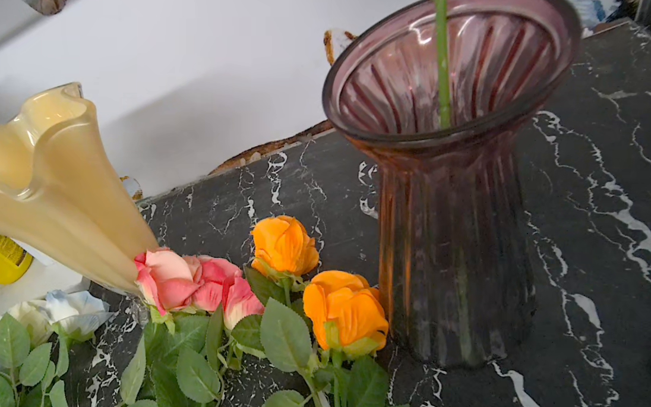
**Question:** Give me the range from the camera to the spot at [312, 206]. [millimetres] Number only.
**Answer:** 469

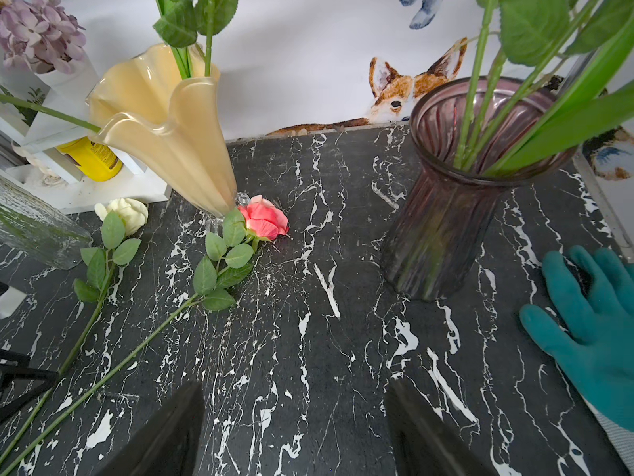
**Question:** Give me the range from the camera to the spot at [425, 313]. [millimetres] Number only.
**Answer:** 342

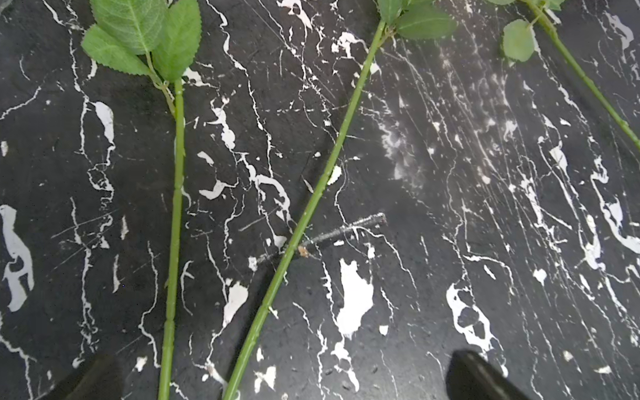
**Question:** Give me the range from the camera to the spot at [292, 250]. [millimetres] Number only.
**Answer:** 213

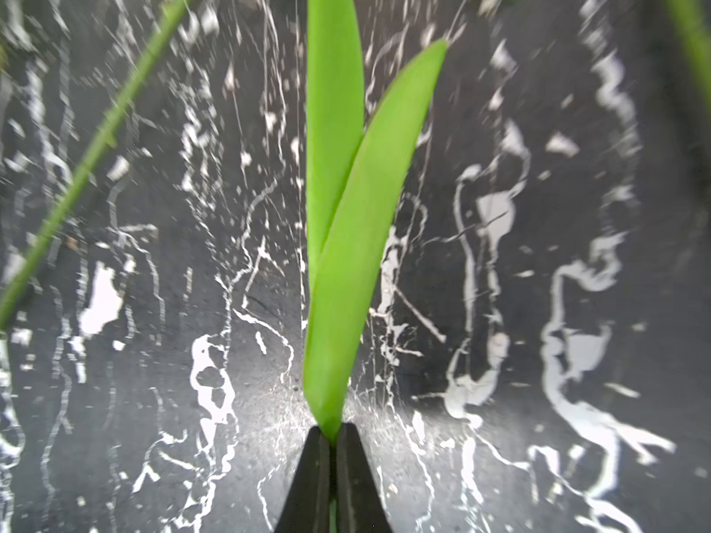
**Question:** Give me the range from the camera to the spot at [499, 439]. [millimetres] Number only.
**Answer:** 135

